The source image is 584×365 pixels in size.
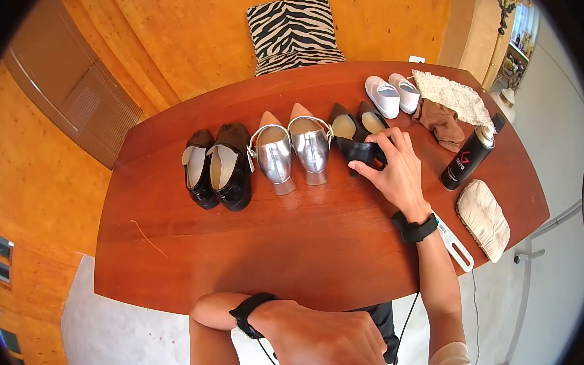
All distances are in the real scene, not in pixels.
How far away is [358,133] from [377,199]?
163 millimetres

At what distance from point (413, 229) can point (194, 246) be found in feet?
1.465

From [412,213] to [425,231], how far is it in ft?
0.122

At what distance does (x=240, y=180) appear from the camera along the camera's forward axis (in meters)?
0.427

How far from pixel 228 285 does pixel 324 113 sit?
47.6 centimetres

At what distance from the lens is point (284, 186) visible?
0.440m

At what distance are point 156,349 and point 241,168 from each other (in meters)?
1.645

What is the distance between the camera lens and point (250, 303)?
0.664 ft

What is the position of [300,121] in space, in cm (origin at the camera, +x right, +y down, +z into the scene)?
(2.2, -14.8, 48.5)

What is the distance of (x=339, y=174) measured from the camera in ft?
1.478

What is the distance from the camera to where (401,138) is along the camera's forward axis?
11.96 inches

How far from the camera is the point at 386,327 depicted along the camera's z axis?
1.303 feet

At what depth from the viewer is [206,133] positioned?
54.5 cm

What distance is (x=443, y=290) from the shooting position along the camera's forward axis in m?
0.233

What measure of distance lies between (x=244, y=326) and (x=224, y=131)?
45.9 centimetres

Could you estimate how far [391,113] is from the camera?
48.0 centimetres

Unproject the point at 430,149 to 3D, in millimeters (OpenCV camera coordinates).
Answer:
(361, -93, 443)

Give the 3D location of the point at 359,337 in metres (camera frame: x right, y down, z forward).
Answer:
(0.049, 0.108, 0.108)

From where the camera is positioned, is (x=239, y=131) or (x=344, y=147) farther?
(x=239, y=131)
